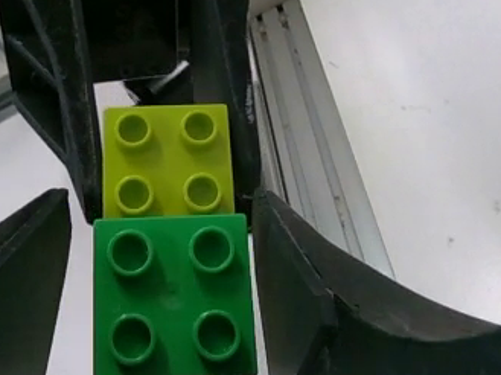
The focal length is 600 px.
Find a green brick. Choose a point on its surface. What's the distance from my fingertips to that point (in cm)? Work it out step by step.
Where the fingertips would meet: at (158, 202), depth ≈ 14.9 cm
Green brick: at (174, 304), depth ≈ 11.9 cm
Forward = object depth - fingertip depth = 11.9 - 14.9 = -3.0 cm
Right of the fingertips ≈ 0.4 cm
Down from the fingertips ≈ 1.6 cm
Total distance = √(forward² + right² + down²) = √((-3.0)² + 0.4² + 1.6²) = 3.4 cm
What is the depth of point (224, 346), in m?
0.116
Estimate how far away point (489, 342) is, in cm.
4.0
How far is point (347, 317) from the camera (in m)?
0.072
